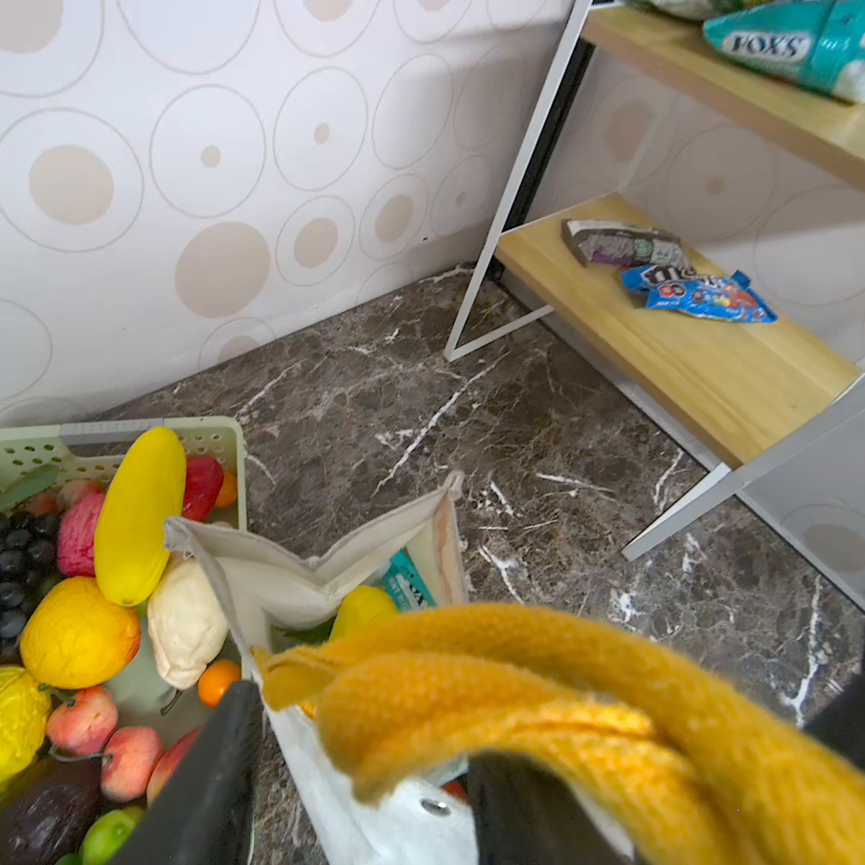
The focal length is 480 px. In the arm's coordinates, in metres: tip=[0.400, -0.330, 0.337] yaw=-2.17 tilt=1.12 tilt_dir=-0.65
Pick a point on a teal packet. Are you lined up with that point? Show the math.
Teal packet: at (842, 46)
Where the gripper would land, going straight down: (359, 711)
Gap right in the image ≈ 0.260 m
Gap up in the image ≈ 0.295 m
Image right, in the arm's axes = (cos(yaw), sin(yaw)) = (cos(-2.17), sin(-2.17)) = (-0.564, -0.826)
Image up, in the arm's axes = (-sin(yaw), cos(yaw)) = (0.826, -0.564)
Move = gap right * image right + gap up * image up = 0.260 * (-0.564, -0.826) + 0.295 * (0.826, -0.564) = (0.097, -0.381) m
New position = tip + move = (0.400, -0.330) + (0.097, -0.381) = (0.497, -0.711) m
Distance to move = sqrt(0.097^2 + (-0.381)^2) = 0.393 m
Lined up (within 0.02 m)? 0.393 >= 0.02, so no
